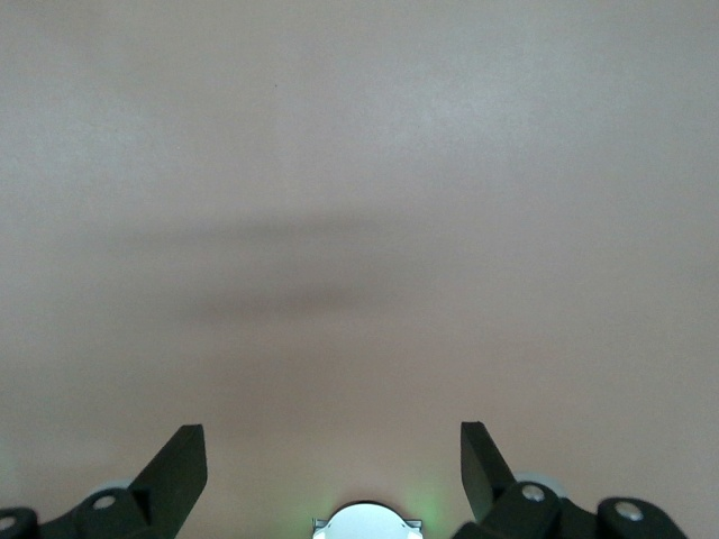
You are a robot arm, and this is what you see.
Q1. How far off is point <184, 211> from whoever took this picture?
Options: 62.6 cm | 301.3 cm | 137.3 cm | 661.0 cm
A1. 62.6 cm

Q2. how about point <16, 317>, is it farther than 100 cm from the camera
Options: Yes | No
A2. No

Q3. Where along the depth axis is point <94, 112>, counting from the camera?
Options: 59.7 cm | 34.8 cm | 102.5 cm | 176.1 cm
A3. 59.7 cm

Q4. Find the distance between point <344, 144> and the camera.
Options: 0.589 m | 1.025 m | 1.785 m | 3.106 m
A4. 0.589 m

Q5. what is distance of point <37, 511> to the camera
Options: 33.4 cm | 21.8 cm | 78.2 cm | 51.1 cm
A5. 78.2 cm

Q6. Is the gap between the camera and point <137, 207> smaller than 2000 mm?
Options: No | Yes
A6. Yes

